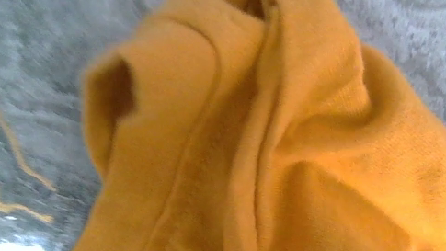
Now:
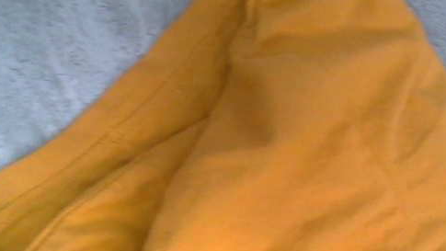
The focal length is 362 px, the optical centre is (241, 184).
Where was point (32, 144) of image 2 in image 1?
out of view
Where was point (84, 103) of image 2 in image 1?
out of view
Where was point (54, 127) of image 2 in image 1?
out of view
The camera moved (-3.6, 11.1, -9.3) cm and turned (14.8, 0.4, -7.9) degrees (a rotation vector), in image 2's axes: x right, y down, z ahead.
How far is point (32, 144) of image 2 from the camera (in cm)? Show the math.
Same point in image 1: out of view, so can't triangulate
Depth: about 17.0 cm
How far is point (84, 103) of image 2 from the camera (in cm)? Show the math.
Same point in image 1: out of view, so can't triangulate
Depth: about 17.2 cm
